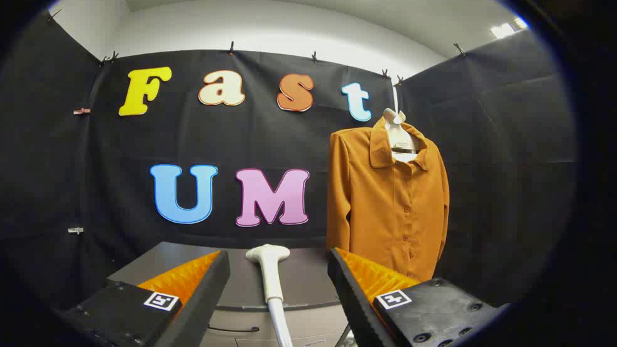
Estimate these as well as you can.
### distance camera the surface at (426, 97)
113.8 cm

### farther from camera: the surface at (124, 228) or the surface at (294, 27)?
the surface at (294, 27)

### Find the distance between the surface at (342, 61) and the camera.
124.3 cm

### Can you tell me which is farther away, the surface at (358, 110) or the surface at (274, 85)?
the surface at (358, 110)

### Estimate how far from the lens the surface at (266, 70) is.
99.8 cm

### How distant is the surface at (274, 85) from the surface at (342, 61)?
60.7 cm

